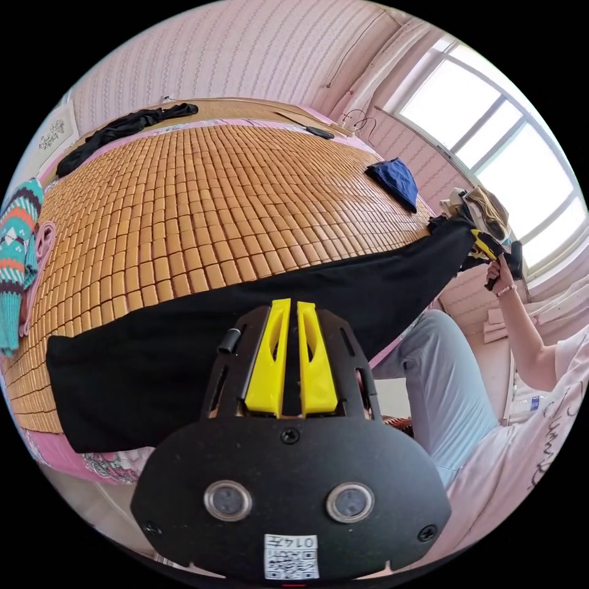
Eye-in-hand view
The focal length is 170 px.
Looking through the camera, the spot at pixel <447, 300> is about 146.9 cm away.
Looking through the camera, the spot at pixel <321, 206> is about 41.8 cm away.
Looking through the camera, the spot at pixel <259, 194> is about 37.0 cm away.
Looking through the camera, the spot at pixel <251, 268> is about 28.3 cm away.
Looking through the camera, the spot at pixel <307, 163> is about 50.4 cm away.
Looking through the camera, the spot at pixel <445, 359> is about 32.3 cm away.
